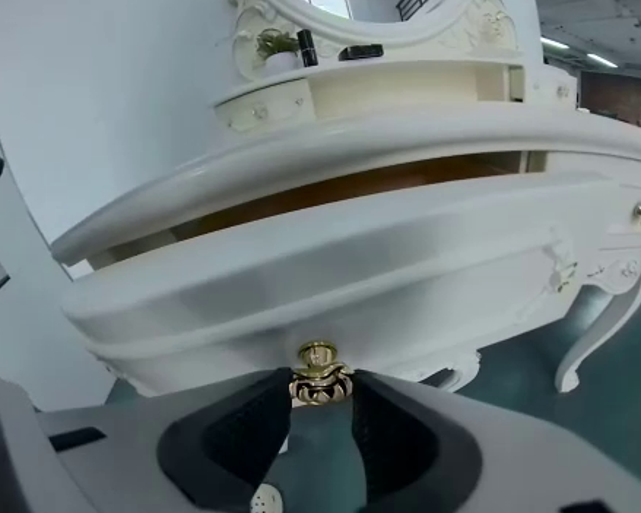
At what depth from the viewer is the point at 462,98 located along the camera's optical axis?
39.4 cm

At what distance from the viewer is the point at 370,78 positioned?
13.65 inches

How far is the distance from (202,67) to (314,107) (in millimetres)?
307

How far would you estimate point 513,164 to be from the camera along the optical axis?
14.3cm

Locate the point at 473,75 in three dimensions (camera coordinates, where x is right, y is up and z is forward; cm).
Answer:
(34.7, 41.5, 35.4)

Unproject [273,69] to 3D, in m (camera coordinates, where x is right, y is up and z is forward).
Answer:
(-0.086, 0.338, 0.325)

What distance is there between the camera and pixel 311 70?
11.99 inches

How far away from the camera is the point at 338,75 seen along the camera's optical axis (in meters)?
0.322

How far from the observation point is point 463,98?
15.47 inches

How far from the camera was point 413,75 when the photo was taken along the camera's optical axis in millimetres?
350

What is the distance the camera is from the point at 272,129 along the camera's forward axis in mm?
354

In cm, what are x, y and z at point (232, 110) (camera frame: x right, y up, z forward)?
(-15.7, 26.1, 33.8)

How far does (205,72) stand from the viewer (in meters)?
0.392
